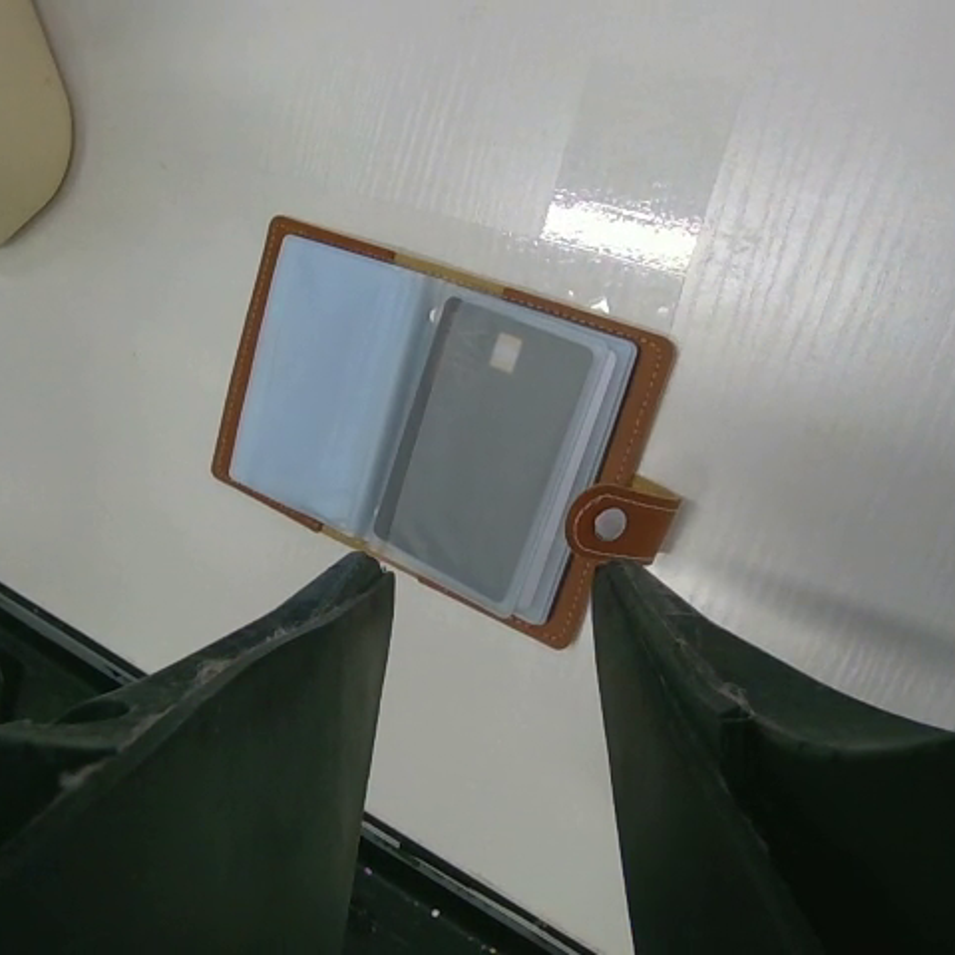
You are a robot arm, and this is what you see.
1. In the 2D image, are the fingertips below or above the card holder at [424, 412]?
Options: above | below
below
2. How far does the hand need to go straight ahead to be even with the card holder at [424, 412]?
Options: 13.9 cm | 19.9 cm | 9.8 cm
9.8 cm
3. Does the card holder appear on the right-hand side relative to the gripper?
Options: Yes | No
No
